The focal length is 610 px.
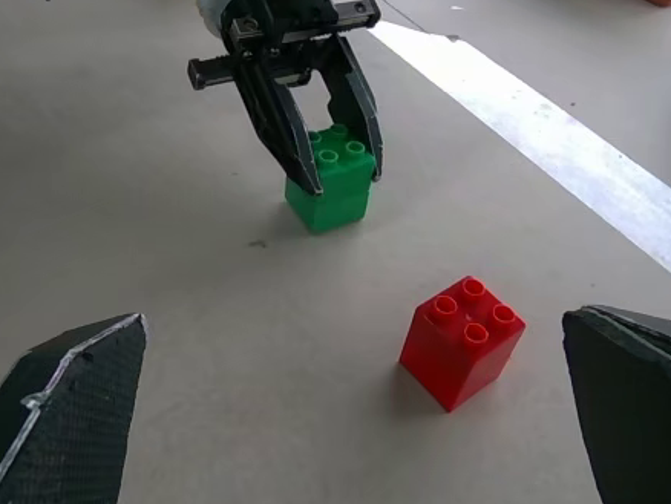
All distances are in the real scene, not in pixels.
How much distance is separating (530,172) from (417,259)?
0.100 m

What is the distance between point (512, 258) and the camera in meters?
0.292

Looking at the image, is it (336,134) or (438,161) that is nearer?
(336,134)

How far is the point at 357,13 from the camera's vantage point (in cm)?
28.6

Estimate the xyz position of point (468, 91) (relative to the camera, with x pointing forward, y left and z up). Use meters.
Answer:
(0.392, -0.084, 0.103)

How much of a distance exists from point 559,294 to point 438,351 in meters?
0.086

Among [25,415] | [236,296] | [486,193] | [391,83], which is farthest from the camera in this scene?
[391,83]

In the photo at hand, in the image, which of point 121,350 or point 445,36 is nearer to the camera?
point 121,350

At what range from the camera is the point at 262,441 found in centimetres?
21.7

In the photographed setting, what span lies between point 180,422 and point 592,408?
165 millimetres

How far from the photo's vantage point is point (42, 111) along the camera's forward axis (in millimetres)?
341

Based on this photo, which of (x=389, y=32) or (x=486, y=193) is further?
(x=389, y=32)

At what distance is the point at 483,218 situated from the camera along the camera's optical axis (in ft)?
1.016

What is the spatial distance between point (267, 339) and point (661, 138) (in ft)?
0.905

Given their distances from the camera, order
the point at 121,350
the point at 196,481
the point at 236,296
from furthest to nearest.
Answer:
the point at 236,296, the point at 196,481, the point at 121,350

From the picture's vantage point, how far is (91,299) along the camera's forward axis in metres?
0.254

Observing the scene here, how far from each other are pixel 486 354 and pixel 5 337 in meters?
0.188

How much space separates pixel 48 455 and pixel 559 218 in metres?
0.292

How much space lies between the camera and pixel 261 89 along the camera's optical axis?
269 mm

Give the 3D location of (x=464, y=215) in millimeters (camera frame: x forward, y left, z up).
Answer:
(310, -65, 19)

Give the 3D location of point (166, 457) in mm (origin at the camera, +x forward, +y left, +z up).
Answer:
(210, 60, -73)

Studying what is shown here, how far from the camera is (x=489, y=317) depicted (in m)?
0.220

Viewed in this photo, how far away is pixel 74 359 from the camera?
2.91 inches
